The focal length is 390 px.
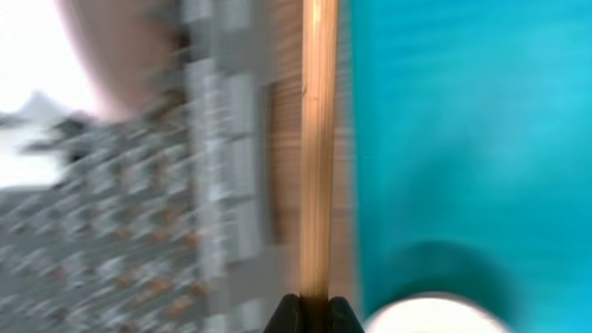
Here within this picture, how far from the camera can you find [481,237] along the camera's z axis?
302mm

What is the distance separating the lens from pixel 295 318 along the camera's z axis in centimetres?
7.9

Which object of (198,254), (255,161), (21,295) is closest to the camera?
(255,161)

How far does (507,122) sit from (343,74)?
0.140 meters

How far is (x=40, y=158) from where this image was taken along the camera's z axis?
418 mm

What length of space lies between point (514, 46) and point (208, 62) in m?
0.229

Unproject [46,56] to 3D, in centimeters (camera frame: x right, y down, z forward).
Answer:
(-14.9, -6.6, 23.9)

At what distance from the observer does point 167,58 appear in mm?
343

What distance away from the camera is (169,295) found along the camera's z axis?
41.0cm

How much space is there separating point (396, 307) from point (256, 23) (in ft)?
0.874

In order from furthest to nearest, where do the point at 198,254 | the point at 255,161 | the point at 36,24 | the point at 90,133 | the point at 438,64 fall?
the point at 90,133 → the point at 198,254 → the point at 255,161 → the point at 438,64 → the point at 36,24

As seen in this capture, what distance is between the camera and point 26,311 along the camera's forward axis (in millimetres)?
498

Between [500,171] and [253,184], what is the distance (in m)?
0.203

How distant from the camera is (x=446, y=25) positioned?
0.305 m

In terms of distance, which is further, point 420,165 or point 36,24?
point 420,165

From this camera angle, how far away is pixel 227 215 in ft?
0.982

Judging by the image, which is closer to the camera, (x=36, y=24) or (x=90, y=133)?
(x=36, y=24)

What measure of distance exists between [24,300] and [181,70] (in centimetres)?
37.8

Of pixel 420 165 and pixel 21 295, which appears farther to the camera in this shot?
pixel 21 295

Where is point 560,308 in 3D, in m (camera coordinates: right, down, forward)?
(0.205, 0.110, 0.281)

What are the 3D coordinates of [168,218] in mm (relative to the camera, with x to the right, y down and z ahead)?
(-133, 55, 408)

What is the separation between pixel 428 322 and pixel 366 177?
13.0cm

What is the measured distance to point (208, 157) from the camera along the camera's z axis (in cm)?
28.2
